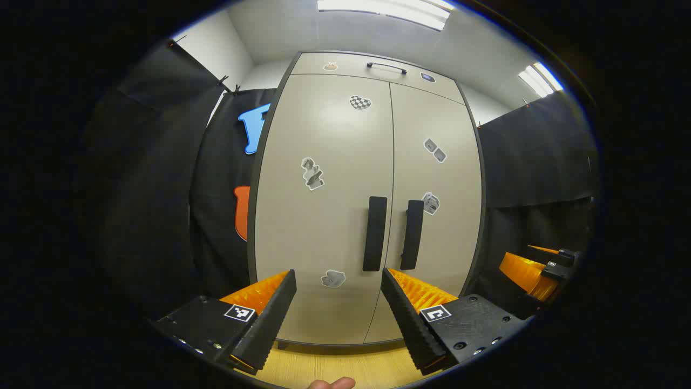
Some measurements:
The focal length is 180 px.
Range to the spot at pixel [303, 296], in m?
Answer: 0.29
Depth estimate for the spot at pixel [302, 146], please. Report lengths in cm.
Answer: 30
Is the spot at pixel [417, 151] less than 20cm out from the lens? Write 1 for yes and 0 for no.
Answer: 0
